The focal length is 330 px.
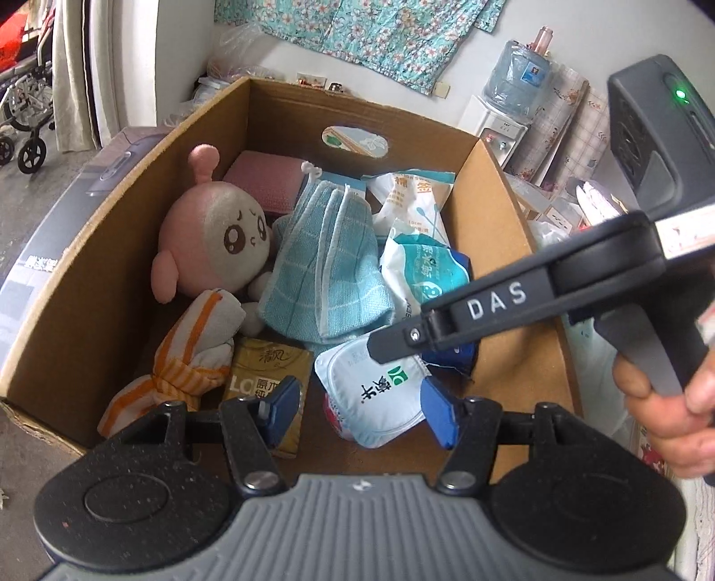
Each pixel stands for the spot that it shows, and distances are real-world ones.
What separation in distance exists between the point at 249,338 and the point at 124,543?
193 mm

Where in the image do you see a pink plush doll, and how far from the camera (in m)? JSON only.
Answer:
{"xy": [215, 242], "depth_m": 0.204}

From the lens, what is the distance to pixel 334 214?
0.275 meters

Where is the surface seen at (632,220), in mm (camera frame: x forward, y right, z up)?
(65, 72, 23)

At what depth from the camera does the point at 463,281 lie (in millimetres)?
284

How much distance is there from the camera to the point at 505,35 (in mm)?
1179

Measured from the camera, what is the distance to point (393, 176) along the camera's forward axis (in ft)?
1.167

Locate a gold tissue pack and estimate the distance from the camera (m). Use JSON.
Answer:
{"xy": [268, 371], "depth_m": 0.208}

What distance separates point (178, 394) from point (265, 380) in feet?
0.186

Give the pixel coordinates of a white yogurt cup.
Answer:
(373, 396)

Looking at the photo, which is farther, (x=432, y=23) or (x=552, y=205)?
(x=432, y=23)

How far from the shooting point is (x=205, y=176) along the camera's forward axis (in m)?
0.223

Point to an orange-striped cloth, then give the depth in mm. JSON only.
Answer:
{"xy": [188, 353], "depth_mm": 187}

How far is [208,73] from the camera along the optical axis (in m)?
1.274

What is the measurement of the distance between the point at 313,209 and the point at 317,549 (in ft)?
0.860

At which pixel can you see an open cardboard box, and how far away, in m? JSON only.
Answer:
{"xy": [505, 215], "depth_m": 0.265}

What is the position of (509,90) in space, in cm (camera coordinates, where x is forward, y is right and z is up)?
(126.2, 71.5, 104.0)

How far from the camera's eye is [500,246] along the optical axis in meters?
0.264

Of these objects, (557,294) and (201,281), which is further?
(201,281)

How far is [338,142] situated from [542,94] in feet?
5.531

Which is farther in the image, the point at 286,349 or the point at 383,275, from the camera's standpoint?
the point at 383,275

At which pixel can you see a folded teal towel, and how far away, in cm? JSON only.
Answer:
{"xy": [324, 268], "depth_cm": 26.4}

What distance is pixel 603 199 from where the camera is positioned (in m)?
0.553
